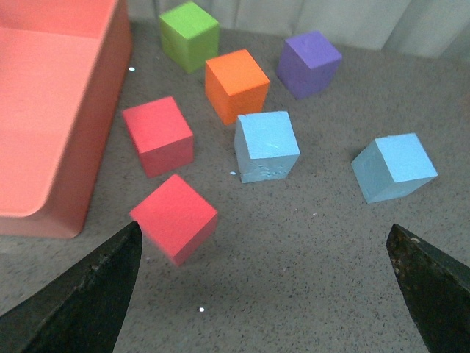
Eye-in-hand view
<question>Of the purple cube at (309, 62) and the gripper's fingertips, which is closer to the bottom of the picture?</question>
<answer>the gripper's fingertips</answer>
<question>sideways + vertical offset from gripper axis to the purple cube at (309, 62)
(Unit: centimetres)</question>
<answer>9 cm right; 1 cm up</answer>
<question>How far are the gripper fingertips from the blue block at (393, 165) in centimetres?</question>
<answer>28 cm</answer>
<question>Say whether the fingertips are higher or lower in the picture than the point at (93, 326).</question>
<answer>higher</answer>
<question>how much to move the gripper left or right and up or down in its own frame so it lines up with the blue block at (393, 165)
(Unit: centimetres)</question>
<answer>17 cm right; 8 cm down</answer>
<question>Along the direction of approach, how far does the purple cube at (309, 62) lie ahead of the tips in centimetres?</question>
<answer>33 cm</answer>
